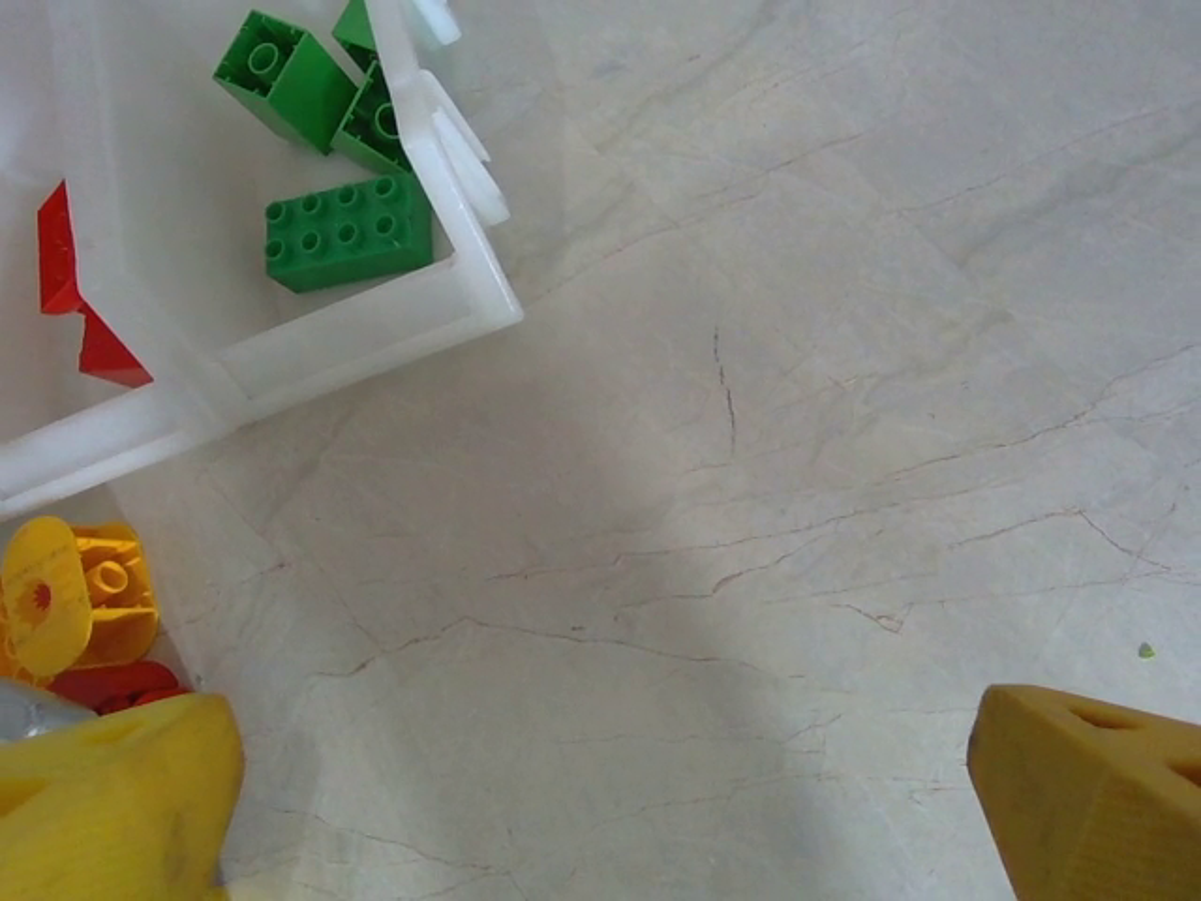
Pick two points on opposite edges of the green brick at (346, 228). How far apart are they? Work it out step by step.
Real size ≈ 3.5 cm
Opposite edges: (339, 189), (357, 281)
Size in pixels = √((357 - 339)² + (281 - 189)²) = 94 px
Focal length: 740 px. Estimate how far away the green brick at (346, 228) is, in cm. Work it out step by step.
Distance from the camera = focal length × real size / size in pixels = 740 × 3.5 / 94 = 27.6 cm
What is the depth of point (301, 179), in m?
0.318
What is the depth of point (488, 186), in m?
0.264
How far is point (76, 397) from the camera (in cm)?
33.2
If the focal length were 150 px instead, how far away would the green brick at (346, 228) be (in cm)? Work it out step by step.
Distance from the camera = focal length × real size / size in pixels = 150 × 3.5 / 94 = 5.6 cm
